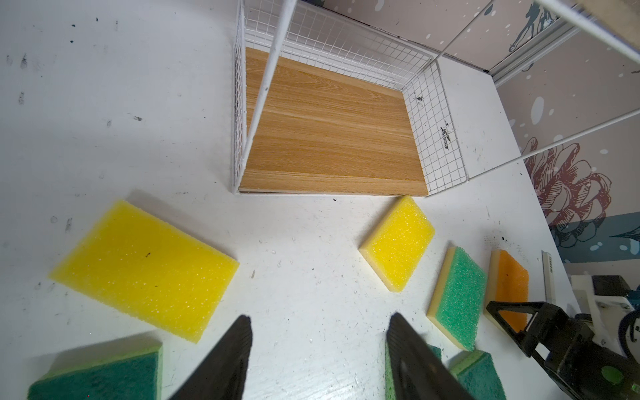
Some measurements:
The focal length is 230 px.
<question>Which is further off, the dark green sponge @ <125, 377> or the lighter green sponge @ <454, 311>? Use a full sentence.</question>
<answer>For the dark green sponge @ <125, 377> versus the lighter green sponge @ <454, 311>, the deeper object is the lighter green sponge.</answer>
